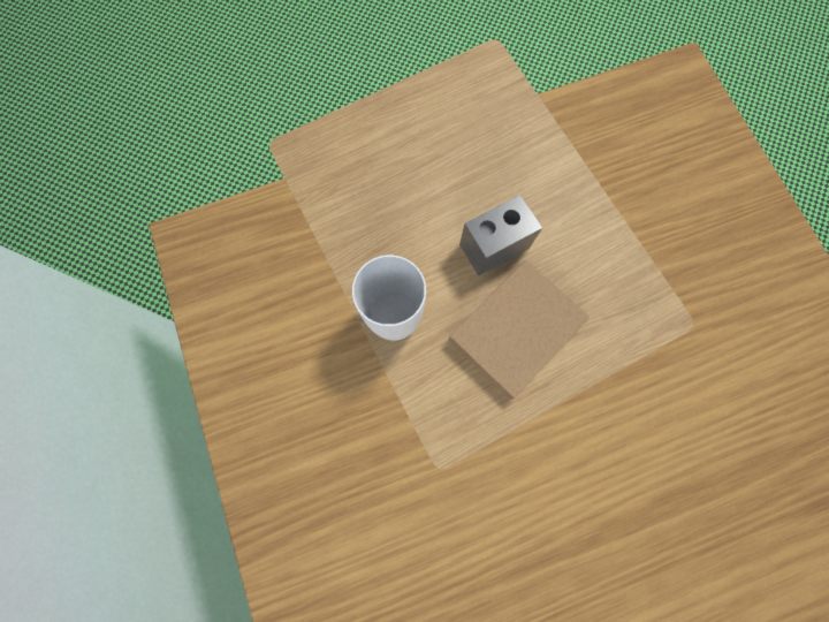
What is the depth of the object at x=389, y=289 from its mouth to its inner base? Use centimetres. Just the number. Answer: 10
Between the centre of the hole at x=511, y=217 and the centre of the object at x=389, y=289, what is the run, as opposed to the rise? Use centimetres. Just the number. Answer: 15
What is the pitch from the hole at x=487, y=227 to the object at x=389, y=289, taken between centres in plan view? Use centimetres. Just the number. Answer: 13
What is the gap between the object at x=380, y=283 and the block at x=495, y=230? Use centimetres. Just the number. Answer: 7
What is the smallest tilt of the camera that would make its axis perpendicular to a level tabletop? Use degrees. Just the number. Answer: 14
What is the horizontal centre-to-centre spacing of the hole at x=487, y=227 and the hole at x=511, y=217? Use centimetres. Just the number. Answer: 3
